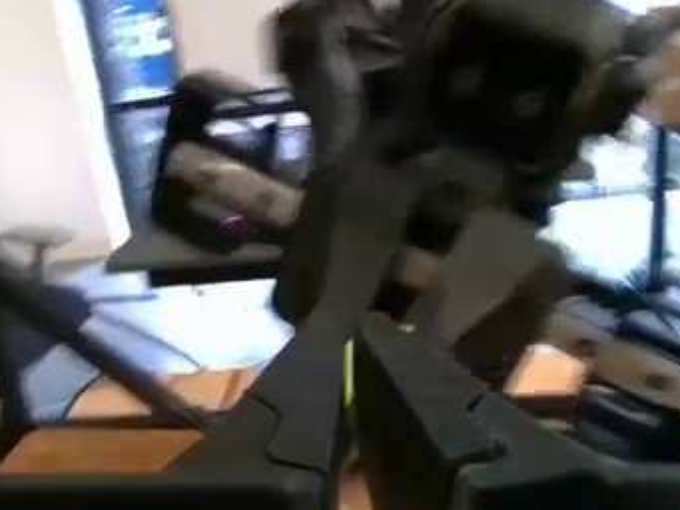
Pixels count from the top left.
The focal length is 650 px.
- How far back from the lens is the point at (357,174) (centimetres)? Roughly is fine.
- Approximately 18 centimetres.
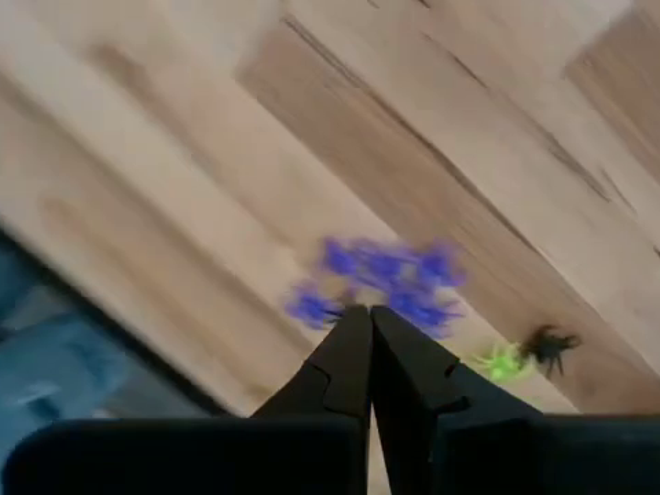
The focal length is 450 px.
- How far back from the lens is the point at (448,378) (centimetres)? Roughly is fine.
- Approximately 7 centimetres.
